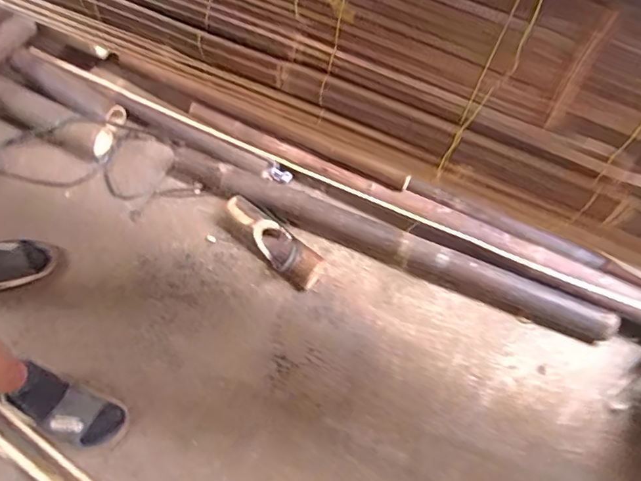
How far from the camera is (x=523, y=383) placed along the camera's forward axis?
1.176m

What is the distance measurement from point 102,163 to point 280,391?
0.746 m

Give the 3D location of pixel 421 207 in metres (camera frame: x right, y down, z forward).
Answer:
(0.245, -0.079, 1.287)

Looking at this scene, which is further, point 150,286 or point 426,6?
point 150,286

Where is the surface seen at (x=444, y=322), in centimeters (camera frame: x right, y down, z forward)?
(28.6, 19.1, 122.6)

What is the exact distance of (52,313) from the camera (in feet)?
3.795

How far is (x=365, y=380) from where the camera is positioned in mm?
1154

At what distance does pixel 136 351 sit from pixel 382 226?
2.072 feet

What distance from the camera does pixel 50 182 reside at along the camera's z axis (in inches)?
51.67

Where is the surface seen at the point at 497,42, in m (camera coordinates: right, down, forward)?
(0.200, -0.224, 0.601)

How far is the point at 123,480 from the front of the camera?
1019 mm

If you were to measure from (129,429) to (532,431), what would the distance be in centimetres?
83.8

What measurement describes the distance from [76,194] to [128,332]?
1.308 feet

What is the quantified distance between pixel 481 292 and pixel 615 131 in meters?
0.697

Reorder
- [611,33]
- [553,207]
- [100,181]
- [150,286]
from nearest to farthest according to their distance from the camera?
1. [611,33]
2. [553,207]
3. [150,286]
4. [100,181]

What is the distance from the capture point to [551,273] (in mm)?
1201

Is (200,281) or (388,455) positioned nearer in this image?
(388,455)

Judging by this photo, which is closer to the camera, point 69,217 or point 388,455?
point 388,455

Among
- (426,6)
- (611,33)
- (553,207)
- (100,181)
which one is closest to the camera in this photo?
(611,33)

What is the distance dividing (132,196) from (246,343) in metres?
0.489

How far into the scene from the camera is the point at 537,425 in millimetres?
1132

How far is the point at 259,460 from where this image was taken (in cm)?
107.4

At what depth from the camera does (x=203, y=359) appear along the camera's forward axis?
1.172m
